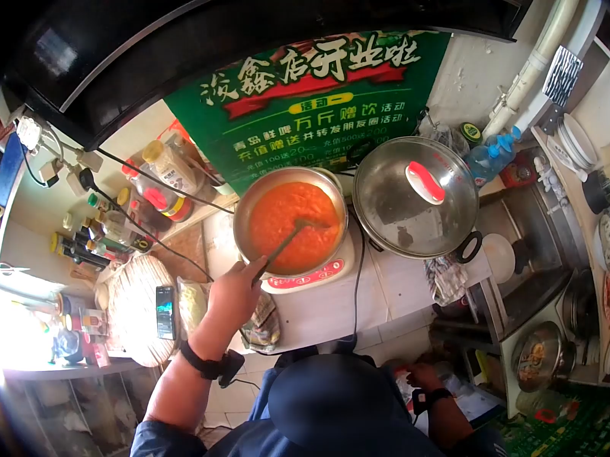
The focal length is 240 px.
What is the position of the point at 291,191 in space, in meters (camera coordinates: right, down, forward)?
(-0.037, -0.102, 0.650)

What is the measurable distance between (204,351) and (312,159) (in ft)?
1.866

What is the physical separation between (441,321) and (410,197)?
0.932m

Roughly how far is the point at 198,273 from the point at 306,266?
0.358m

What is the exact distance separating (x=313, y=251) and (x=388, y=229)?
0.932 ft

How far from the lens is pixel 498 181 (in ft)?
2.155

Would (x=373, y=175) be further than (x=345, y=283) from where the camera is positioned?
No

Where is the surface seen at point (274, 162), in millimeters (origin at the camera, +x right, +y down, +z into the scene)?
(-87, -182, 634)

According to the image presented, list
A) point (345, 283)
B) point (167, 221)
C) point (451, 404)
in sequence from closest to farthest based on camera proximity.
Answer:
point (451, 404), point (345, 283), point (167, 221)

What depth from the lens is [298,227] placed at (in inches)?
22.22

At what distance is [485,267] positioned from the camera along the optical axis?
0.586 metres

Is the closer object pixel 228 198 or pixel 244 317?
pixel 244 317

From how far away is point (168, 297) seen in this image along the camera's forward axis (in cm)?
59.7

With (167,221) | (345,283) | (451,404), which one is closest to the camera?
(451,404)

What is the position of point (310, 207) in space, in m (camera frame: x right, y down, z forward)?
(0.016, -0.057, 0.631)

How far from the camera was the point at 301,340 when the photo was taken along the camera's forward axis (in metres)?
0.627

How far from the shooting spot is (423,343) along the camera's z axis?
1180 millimetres

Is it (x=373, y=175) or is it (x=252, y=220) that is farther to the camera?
(x=252, y=220)

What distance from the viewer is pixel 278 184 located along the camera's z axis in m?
0.658

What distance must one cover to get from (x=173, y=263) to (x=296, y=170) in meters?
0.544

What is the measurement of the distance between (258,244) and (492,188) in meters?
0.856

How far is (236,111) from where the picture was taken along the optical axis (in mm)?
418

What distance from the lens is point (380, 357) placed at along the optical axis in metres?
1.287
